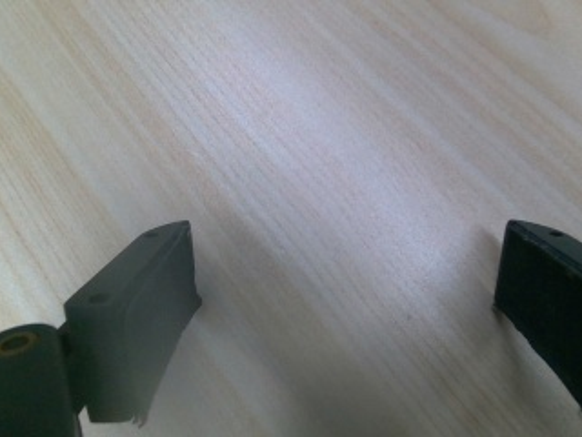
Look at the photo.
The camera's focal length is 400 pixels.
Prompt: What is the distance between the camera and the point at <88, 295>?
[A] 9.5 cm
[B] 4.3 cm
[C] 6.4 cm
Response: C

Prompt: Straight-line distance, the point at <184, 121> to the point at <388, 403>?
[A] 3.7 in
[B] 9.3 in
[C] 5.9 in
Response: A

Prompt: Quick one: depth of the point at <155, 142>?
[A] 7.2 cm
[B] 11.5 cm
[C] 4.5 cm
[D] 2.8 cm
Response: B

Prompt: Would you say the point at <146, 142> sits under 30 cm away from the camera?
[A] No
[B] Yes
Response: B

